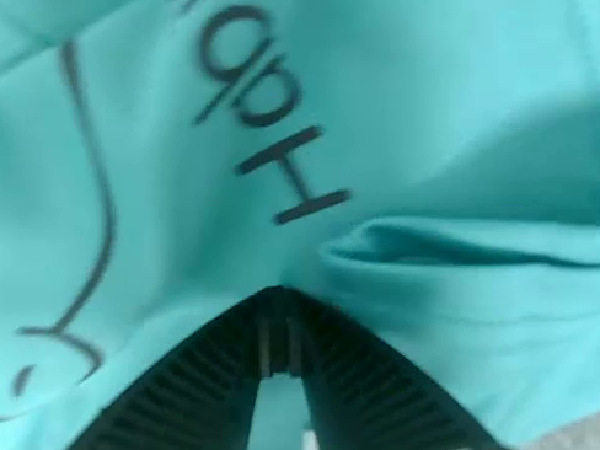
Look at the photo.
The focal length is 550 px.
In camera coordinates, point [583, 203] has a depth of 11 cm.
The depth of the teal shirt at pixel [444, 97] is 11 cm.
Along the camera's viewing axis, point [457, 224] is 11 cm out.
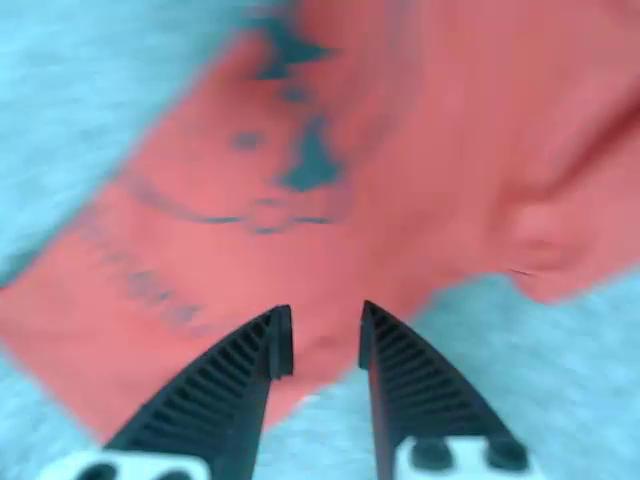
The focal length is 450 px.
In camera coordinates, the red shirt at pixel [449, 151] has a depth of 20 cm.
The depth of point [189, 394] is 9 cm.
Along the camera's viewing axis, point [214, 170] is 20 cm out.
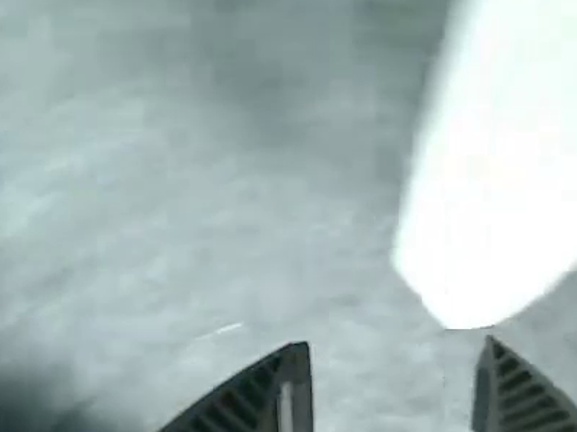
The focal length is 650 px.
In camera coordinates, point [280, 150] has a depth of 16 cm.
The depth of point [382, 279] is 17 cm.
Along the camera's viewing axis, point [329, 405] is 19 cm out.
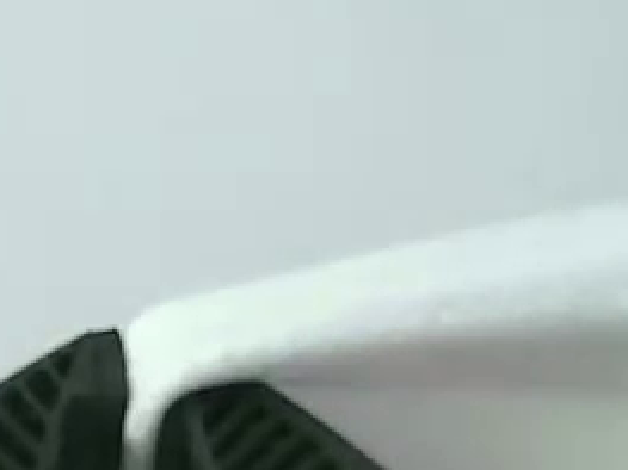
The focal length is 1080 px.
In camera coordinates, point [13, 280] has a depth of 51 cm.
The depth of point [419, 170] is 50 cm.
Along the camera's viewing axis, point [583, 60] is 49 cm out.
